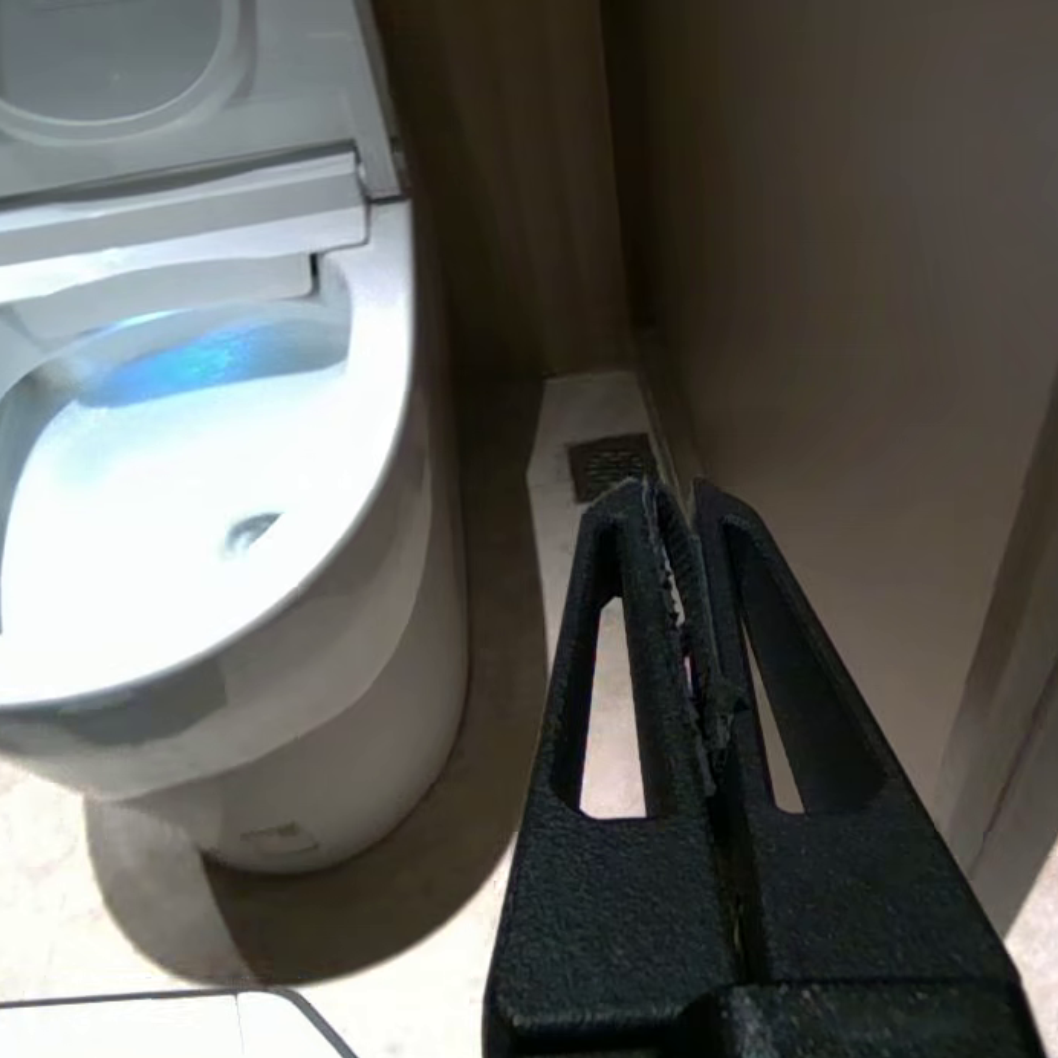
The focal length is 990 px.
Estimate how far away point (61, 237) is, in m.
0.74
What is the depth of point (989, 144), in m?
0.26
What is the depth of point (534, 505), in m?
1.14
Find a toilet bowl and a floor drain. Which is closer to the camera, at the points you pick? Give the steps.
Toilet bowl: at (139, 555), depth ≈ 81.1 cm
Floor drain: at (595, 456), depth ≈ 118.7 cm
Depths: 81.1 < 118.7
Closer to the camera: toilet bowl
